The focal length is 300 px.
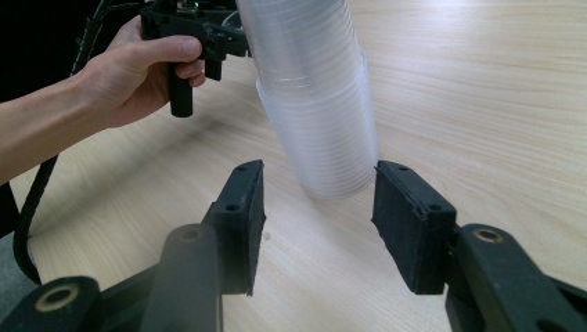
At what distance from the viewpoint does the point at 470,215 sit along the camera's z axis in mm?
192

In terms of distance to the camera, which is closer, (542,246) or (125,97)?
(542,246)

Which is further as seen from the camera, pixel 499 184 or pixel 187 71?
pixel 187 71

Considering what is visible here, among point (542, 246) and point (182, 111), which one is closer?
point (542, 246)

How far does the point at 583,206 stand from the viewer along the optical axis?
17.5cm

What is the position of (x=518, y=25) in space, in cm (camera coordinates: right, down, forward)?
(23.1, -14.4, 30.6)

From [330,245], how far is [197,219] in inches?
4.77

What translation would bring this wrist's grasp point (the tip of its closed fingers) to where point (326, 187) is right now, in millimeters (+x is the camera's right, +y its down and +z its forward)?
(16, 10, 111)

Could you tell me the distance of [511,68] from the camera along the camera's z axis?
26.8 cm

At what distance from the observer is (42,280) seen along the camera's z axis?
269mm

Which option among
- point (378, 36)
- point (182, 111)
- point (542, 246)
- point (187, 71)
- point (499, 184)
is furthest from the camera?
point (378, 36)

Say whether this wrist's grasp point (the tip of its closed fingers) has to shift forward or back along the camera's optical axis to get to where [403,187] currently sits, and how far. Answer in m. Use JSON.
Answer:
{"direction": "back", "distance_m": 0.028}

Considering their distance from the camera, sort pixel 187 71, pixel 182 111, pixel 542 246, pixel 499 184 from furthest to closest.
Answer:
pixel 182 111, pixel 187 71, pixel 499 184, pixel 542 246

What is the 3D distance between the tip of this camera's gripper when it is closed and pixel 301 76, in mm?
73

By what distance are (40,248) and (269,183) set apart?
0.799 ft

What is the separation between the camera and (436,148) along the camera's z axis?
9.24 inches

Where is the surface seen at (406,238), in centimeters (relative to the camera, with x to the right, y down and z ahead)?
(3.1, 2.0, 8.1)

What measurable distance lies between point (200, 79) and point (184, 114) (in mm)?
44

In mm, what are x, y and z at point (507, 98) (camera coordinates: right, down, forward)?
(176, -55, 246)

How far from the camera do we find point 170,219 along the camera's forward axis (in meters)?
0.271

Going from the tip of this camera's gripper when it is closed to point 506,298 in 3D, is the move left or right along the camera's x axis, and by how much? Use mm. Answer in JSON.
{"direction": "right", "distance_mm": 27}

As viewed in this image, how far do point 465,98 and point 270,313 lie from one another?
0.234 metres

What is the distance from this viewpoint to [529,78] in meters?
0.253

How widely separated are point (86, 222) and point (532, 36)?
1.566ft

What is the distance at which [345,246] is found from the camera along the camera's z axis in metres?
0.203

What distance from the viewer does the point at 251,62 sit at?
43.1cm

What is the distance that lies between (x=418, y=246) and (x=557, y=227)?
156 millimetres
